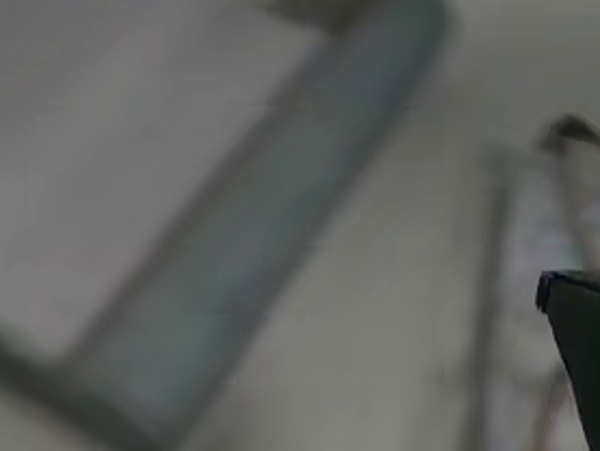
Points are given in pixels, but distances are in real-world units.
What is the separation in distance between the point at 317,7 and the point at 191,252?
0.114 meters

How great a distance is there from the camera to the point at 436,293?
0.207 meters

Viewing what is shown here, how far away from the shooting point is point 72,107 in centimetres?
22.6

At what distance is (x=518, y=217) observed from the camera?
0.222 metres

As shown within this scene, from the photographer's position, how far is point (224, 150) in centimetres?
22.9

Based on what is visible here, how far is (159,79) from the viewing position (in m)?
0.240

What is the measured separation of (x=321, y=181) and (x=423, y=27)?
61mm

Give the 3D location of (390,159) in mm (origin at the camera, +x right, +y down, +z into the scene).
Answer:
(24, -18, 237)

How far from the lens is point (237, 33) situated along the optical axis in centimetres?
25.8

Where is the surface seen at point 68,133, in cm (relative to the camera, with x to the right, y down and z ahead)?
(-6.1, -2.4, 22.0)

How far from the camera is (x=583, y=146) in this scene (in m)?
0.239

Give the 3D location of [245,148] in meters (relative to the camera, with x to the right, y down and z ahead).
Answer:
(-0.015, -0.021, 0.230)

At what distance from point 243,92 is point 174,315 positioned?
94mm

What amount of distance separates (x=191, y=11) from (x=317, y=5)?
38mm

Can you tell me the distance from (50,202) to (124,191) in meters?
0.019

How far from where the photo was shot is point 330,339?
7.62 inches

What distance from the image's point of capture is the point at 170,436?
0.523 ft

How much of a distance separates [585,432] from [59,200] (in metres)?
0.143
